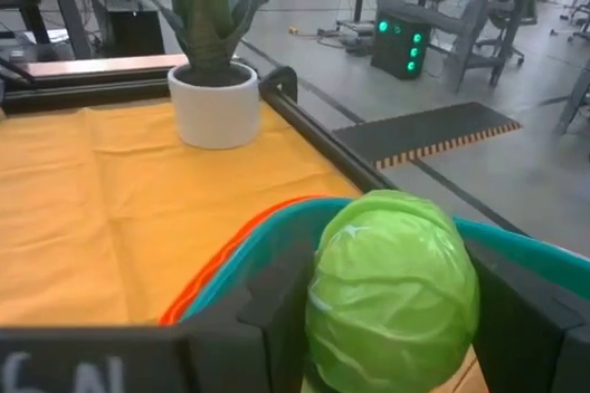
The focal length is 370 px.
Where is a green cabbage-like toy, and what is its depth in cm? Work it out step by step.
Pixel: (393, 290)
Opposite edges: (308, 295), (477, 295)
Span in the image = 477 - 308 = 169 px
Physical span ≈ 3.7 cm
Depth = focal length × physical span / span in the image = 370 × 3.7 / 169 = 8.1 cm
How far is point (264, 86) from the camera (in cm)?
52.7
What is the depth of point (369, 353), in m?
0.07
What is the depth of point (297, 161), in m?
0.41
